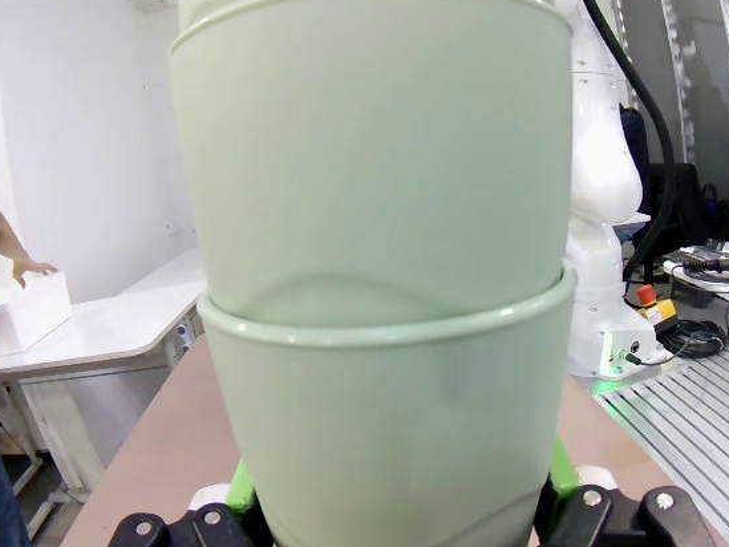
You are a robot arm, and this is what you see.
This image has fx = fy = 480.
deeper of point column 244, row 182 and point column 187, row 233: point column 187, row 233
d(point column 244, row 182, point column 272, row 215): 0.7 cm
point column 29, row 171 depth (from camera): 164.6 cm
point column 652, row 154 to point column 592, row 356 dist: 353.8 cm
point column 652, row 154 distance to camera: 346.8 cm
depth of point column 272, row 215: 7.1 cm
